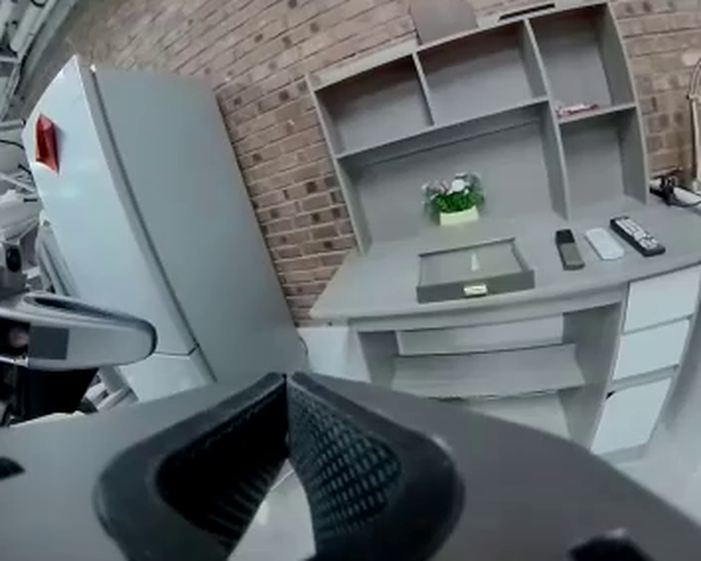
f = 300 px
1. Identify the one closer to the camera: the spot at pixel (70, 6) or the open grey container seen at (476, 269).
The open grey container seen at (476, 269) is nearer.
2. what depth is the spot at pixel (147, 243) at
Its depth is about 66.0 cm.
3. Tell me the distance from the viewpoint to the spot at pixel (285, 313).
The depth is 127.6 cm.
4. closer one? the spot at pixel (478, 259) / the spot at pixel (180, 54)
The spot at pixel (478, 259) is the nearer one.
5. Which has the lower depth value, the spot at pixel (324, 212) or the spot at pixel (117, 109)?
The spot at pixel (117, 109) is closer to the camera.
